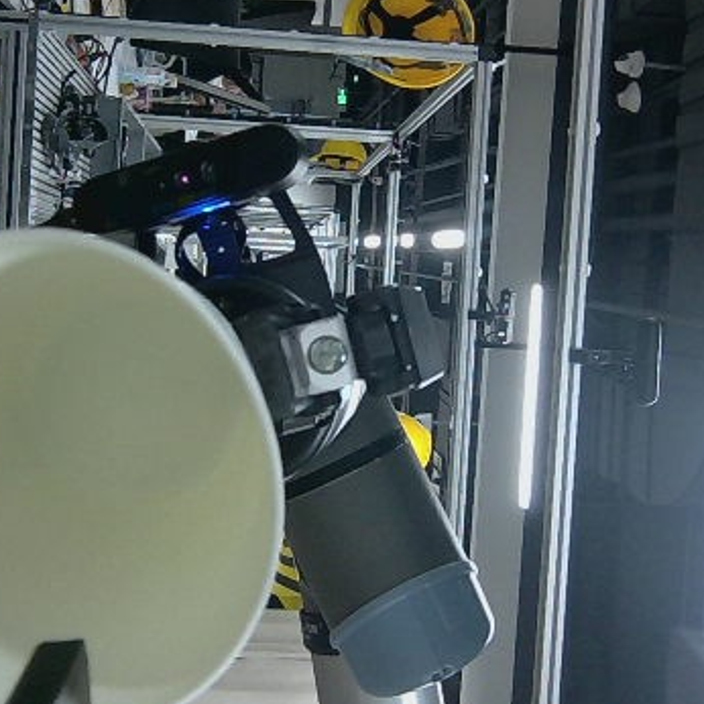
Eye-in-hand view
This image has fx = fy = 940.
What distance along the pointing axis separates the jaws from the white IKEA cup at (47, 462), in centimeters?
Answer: 3.7 cm
